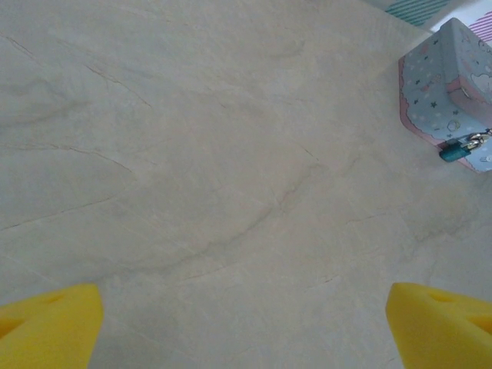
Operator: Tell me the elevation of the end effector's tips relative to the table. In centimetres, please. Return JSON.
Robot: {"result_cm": 11}
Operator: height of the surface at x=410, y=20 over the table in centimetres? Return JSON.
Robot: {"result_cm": 0}
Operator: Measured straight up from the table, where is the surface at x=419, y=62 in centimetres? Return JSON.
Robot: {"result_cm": 3}
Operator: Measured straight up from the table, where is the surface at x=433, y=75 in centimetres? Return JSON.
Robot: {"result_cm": 5}
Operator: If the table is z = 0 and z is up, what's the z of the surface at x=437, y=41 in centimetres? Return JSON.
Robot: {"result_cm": 6}
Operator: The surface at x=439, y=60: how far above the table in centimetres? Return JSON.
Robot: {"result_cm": 6}
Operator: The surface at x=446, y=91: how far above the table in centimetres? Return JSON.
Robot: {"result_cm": 6}
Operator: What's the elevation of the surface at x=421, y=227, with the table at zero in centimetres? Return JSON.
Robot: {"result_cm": 0}
